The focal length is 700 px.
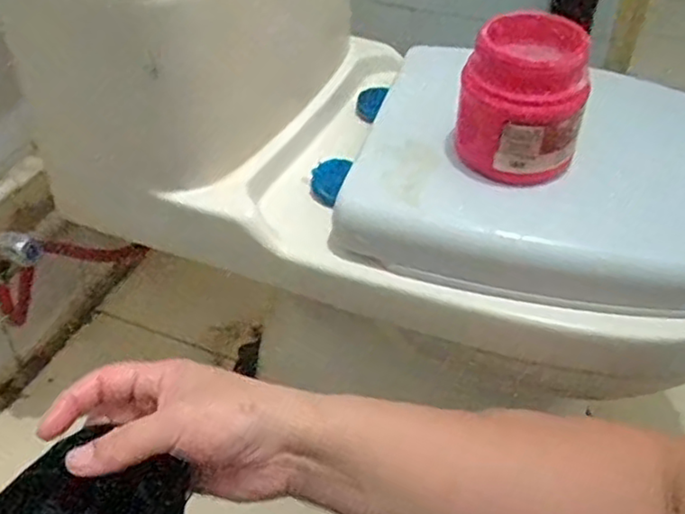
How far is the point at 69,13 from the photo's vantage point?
0.543 m

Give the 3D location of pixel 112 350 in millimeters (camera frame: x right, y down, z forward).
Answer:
(-347, 141, 1063)

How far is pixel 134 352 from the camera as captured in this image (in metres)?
1.071

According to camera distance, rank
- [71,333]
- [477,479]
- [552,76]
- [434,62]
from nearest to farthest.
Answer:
[477,479]
[552,76]
[434,62]
[71,333]

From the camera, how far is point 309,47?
867mm

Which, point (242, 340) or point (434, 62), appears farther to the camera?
point (242, 340)

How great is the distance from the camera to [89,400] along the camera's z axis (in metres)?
0.364

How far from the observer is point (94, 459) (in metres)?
0.336

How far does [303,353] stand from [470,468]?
596 mm

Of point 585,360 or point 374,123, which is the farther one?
point 374,123

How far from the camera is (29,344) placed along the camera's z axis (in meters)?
0.992

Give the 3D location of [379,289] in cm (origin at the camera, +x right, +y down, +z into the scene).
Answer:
(3.1, 2.7, 58.5)

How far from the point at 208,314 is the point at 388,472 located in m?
0.793

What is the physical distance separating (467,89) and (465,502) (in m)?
0.333

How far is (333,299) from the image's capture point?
623 mm

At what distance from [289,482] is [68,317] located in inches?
29.94

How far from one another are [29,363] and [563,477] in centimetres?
84.8

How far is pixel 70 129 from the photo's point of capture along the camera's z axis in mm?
625

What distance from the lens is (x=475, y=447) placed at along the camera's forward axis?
13.99 inches

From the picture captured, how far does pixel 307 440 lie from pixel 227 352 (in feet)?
2.379

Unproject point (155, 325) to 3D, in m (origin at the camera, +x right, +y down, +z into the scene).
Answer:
(-0.288, 0.105, 1.087)

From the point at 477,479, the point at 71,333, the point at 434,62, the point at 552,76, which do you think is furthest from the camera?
the point at 71,333

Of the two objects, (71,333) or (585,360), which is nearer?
(585,360)
